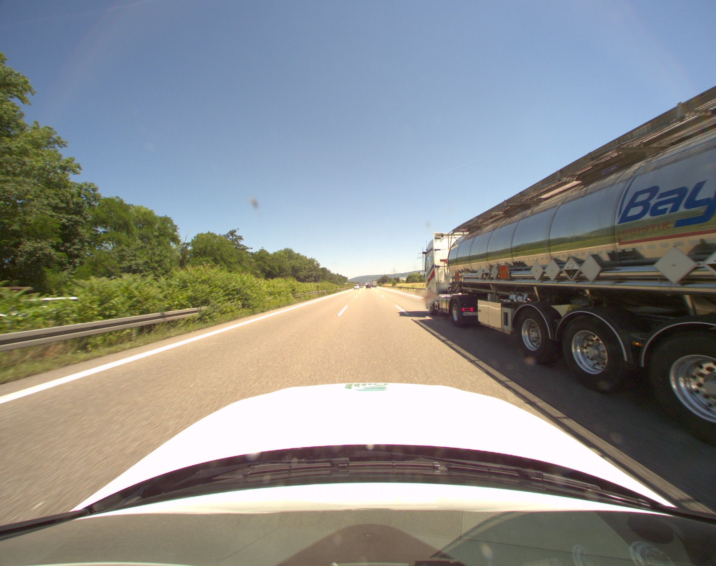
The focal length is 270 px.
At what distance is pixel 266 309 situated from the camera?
51.4 ft

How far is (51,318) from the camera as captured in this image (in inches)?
253

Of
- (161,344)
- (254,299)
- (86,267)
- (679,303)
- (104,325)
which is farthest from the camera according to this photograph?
(86,267)

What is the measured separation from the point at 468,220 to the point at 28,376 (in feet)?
35.8

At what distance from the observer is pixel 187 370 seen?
491 centimetres

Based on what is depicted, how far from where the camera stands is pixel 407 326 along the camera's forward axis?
9.65 m

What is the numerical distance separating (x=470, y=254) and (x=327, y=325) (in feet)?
18.4

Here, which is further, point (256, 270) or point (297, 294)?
point (256, 270)

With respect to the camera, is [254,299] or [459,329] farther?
[254,299]

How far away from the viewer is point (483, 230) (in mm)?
9051

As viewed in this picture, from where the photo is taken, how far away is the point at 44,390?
13.4 feet

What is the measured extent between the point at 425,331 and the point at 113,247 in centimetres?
4715

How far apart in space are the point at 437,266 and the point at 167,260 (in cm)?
4460

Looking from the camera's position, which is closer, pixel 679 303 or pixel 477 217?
pixel 679 303

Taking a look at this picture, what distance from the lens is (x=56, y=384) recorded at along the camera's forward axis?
4.33 metres

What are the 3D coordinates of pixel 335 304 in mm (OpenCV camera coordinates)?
(-2129, 1783, 20766)

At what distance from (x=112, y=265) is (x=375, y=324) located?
37.1 meters

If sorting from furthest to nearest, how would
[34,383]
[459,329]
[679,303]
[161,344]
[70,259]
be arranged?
[70,259] > [459,329] > [161,344] > [34,383] > [679,303]

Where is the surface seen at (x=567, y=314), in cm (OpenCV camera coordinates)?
(320, 51, 419)

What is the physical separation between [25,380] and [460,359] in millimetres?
7698

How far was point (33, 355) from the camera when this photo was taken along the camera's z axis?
16.5ft

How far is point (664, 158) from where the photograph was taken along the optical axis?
356cm

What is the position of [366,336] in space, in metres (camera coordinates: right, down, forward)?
(0.11, 1.61, 7.92)
